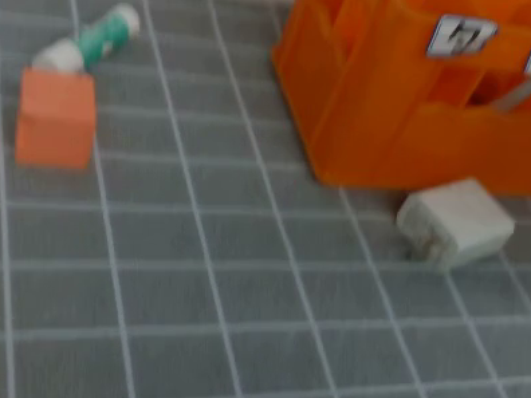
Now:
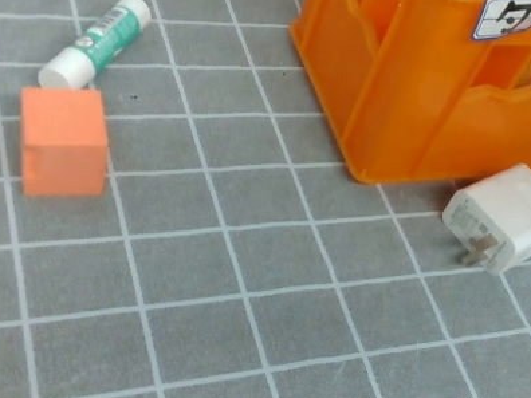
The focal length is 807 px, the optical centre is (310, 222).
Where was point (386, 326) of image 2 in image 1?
[336, 303]
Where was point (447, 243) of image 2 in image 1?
[398, 242]
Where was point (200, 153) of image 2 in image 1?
[179, 145]
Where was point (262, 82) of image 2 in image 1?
[241, 93]
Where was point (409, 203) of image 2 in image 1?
[367, 207]
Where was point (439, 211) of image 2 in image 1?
[393, 215]
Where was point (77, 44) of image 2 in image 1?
[72, 39]
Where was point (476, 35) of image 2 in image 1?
[429, 51]
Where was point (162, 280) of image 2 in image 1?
[135, 245]
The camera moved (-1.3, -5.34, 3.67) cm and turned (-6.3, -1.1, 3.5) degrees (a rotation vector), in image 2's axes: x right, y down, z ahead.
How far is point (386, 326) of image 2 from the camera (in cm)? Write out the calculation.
Match in image 1: (336, 303)
Lens distortion: small
With the camera's turn undone = (336, 303) rotated by (6.3, 1.1, -3.5) degrees = (354, 212)
Disparity in y = 212 - 326 = -114 px
Pixels from centre = 212 - 222 = -10 px
Depth = (focal length * move down - pixels from centre * move ahead) / disparity = (807 * (-5.34) - (-10) * 3.67) / (-114) = (-4309.38 - (-36.7)) / (-114) = -4272.68 / (-114) = 37.5 cm
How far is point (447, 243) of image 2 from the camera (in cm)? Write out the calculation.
Match in image 1: (398, 242)
Lens distortion: small
With the camera's turn undone = (398, 242) rotated by (6.3, 1.1, -3.5) degrees = (412, 147)
Disparity in y = 147 - 243 = -96 px
Pixels from centre = 147 - 222 = -75 px
Depth = (focal length * move down - pixels from centre * move ahead) / disparity = (807 * (-5.34) - (-75) * 3.67) / (-96) = (-4309.38 - (-275.25)) / (-96) = -4034.13 / (-96) = 42.0 cm
